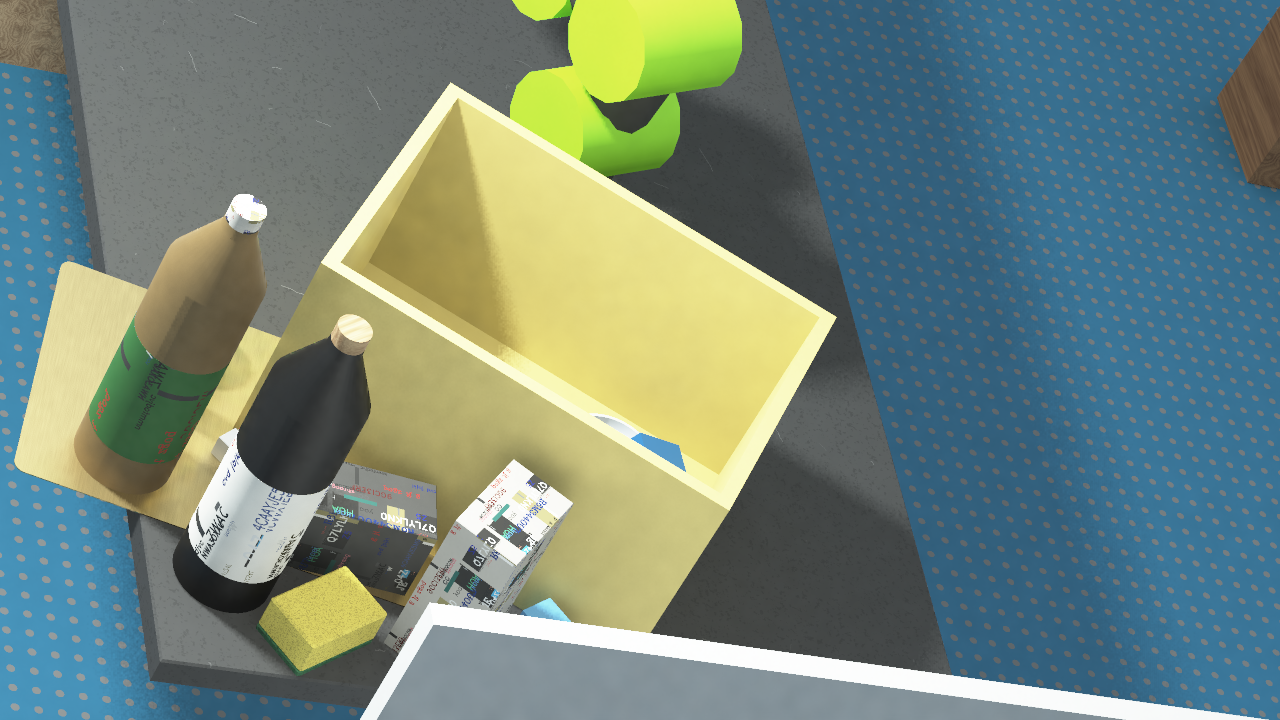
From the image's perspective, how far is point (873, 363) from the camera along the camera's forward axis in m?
6.064

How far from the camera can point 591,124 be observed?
169.40 inches

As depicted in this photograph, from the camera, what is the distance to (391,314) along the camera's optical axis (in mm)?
4013

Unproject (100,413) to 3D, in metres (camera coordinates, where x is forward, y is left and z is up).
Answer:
(4.013, 0.452, -0.045)

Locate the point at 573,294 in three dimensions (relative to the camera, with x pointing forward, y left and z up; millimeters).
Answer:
(4308, 60, 59)

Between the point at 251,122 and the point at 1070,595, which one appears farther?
the point at 1070,595

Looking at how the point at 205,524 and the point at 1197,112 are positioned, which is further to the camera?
the point at 1197,112

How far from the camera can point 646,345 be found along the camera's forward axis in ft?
14.147

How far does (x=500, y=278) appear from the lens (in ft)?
14.192

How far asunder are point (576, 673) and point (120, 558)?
1913 millimetres

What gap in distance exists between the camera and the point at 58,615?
5203 millimetres

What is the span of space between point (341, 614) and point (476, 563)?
128 millimetres

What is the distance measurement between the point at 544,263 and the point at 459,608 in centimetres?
92.9

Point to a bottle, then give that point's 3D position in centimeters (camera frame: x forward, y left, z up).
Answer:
(276, 471), at (388.6, 29.5, -9.1)

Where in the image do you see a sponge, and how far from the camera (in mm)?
(321, 621), 3984 mm

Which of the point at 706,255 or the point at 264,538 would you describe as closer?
the point at 264,538

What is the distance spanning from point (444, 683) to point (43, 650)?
179.2cm

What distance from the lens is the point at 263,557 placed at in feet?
12.981

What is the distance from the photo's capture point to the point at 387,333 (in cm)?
402.6
